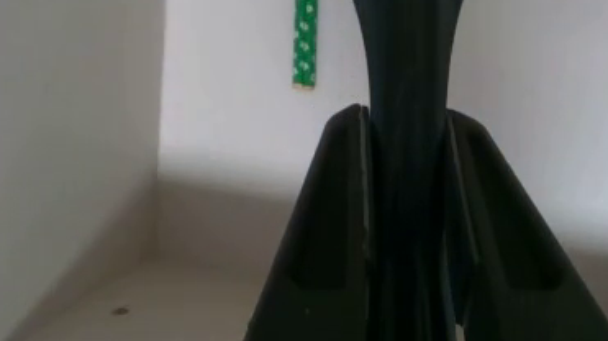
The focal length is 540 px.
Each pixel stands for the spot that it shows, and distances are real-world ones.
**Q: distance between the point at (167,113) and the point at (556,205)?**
0.261 meters.

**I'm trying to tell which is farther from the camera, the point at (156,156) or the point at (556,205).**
The point at (156,156).

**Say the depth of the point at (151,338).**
0.295 meters.

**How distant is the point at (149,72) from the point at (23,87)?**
0.100 meters.

